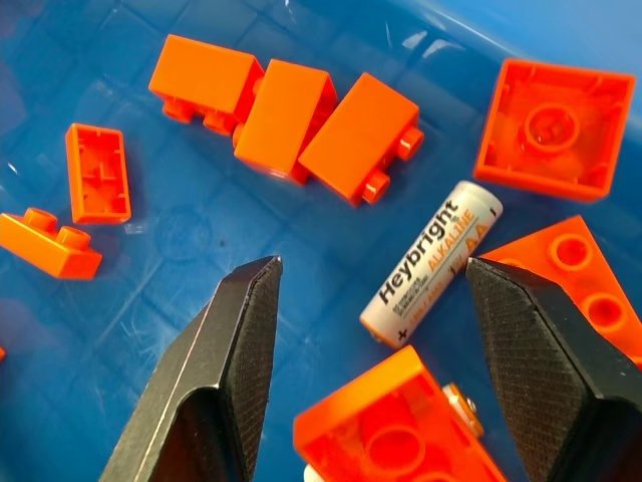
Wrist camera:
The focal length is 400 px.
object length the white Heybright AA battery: 0.054 meters
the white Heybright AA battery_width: 0.016 meters
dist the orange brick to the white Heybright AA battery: 0.047 meters
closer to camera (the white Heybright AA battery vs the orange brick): the orange brick
